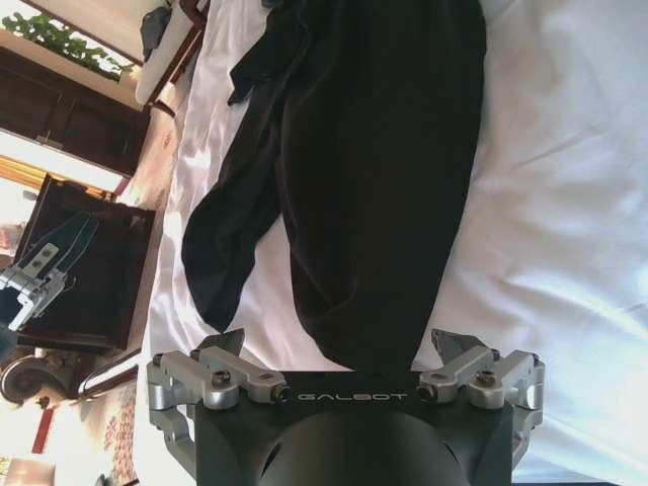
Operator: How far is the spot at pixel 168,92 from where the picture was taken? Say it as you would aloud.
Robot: four hundred twenty-five centimetres
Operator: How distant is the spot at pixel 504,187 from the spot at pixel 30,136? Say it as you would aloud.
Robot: five hundred six centimetres
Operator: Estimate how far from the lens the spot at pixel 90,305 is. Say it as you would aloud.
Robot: two hundred seventy-four centimetres
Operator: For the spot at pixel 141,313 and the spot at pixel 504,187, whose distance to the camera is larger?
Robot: the spot at pixel 141,313
